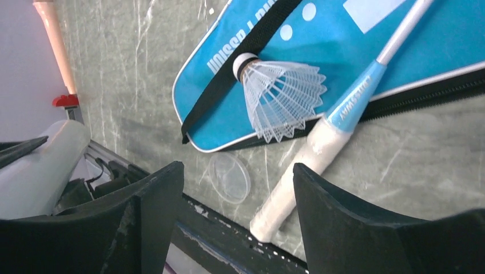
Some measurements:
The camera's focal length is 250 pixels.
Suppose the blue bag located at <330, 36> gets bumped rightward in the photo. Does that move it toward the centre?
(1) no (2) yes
(1) no
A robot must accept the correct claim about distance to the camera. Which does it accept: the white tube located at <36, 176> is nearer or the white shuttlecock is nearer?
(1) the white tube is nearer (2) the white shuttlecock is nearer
(2) the white shuttlecock is nearer
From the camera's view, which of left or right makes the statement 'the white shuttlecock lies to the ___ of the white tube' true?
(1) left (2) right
(2) right
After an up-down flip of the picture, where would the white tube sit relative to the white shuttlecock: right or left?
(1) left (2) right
(1) left
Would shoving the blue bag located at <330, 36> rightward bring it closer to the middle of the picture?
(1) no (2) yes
(1) no
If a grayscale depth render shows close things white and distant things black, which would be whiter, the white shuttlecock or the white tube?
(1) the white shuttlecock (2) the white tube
(1) the white shuttlecock
